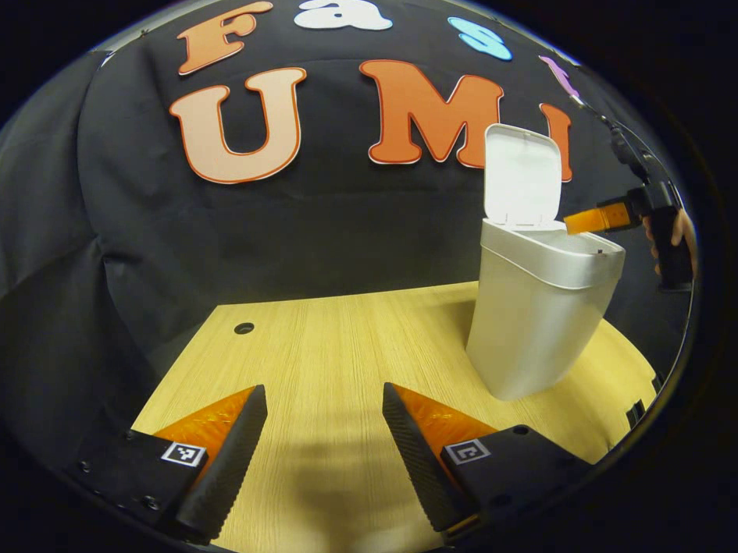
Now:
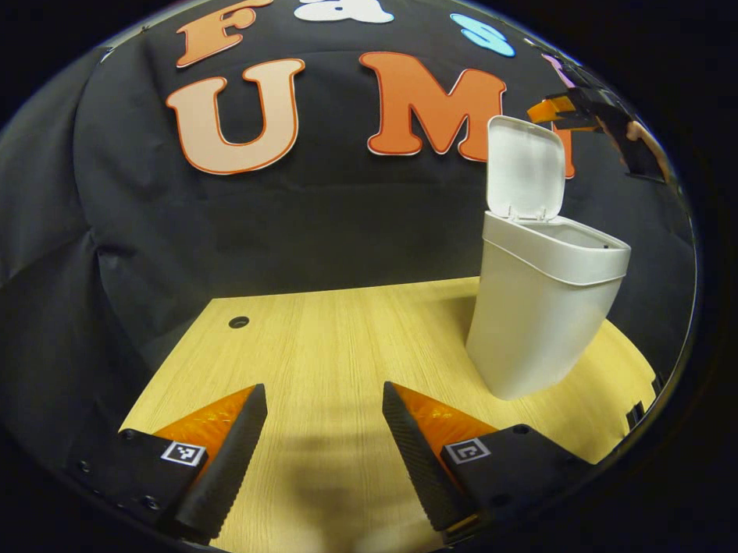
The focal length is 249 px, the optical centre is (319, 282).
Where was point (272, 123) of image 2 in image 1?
[275, 133]
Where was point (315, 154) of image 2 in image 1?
[318, 164]
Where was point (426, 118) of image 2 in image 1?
[425, 127]
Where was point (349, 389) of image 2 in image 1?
[353, 392]
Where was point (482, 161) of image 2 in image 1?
[480, 168]
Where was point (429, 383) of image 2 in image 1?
[430, 385]
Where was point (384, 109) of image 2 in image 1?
[384, 118]
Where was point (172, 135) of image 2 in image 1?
[176, 143]
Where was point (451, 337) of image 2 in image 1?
[452, 340]
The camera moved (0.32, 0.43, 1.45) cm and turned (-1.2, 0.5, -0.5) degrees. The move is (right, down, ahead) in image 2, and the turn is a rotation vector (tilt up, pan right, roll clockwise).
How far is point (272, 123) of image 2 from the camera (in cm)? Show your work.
In image 1: (275, 133)
Lens distortion: too large to triangulate
Depth by eye ≈ 37.8 cm
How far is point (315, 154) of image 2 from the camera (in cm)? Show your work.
In image 1: (318, 164)
Lens distortion: too large to triangulate
Depth by eye ≈ 43.1 cm
